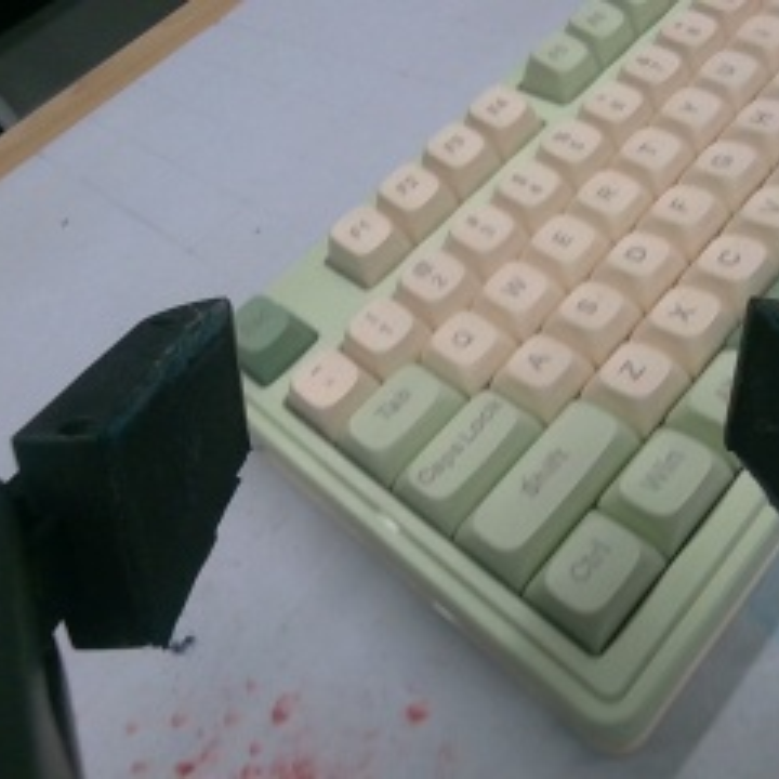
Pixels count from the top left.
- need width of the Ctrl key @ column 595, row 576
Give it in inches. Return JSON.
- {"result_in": 0.8}
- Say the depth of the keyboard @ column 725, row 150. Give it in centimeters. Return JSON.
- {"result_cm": 18.2}
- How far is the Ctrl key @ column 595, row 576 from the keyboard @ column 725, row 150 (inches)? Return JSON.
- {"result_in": 4.6}
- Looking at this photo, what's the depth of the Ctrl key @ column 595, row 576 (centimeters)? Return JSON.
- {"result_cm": 13.0}
